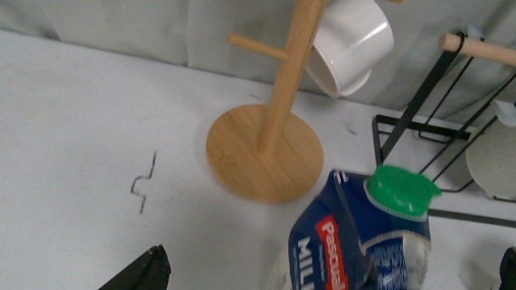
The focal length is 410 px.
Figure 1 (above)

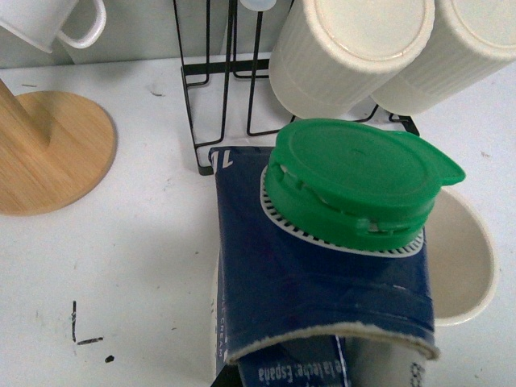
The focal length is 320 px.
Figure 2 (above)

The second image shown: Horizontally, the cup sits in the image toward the left.
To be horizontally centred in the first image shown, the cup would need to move left.
